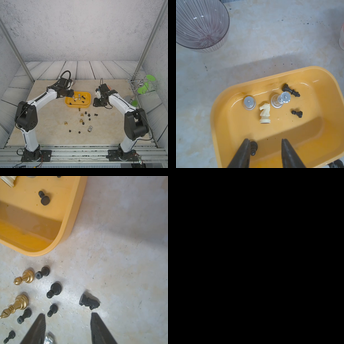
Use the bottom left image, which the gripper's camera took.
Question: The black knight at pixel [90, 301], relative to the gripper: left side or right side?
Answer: Right, no doubt.

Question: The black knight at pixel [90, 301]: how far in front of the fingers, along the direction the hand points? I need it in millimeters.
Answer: The black knight at pixel [90, 301]: 70mm.

